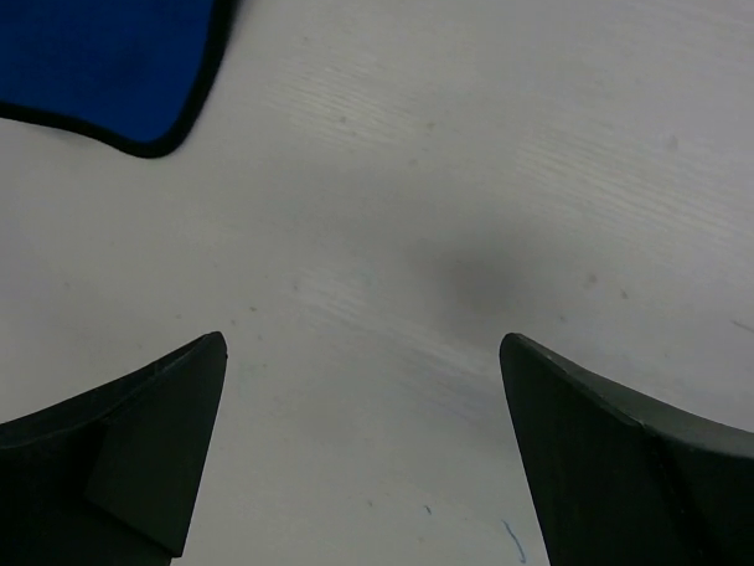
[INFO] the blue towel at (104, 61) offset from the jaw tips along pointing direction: 16.9cm
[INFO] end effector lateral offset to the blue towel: left by 13.5cm
